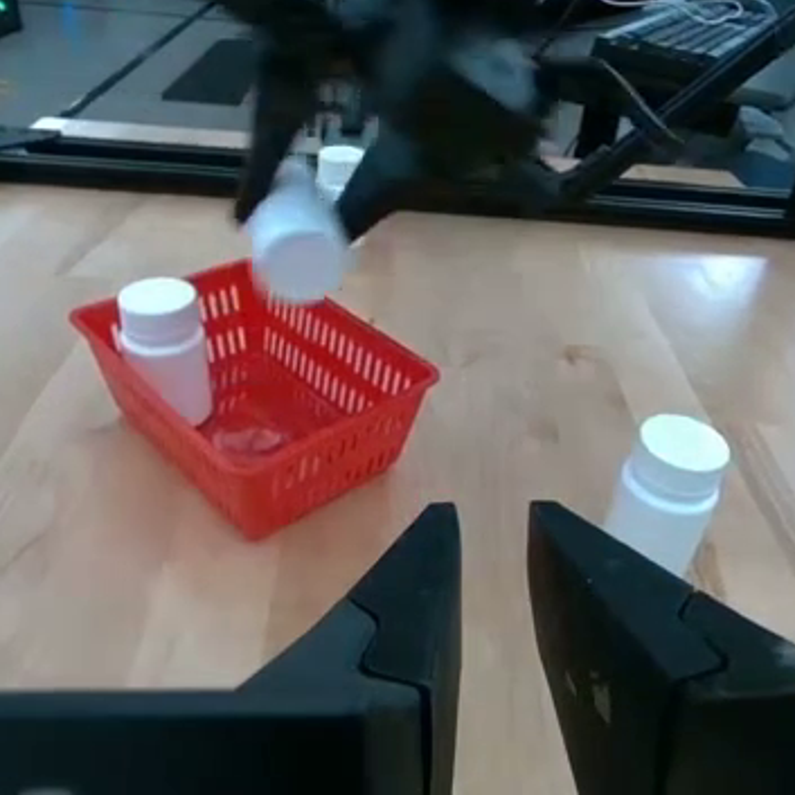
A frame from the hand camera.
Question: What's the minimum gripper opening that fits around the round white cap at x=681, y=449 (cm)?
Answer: roughly 3.4 centimetres

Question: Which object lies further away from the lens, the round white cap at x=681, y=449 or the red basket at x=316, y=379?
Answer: the red basket

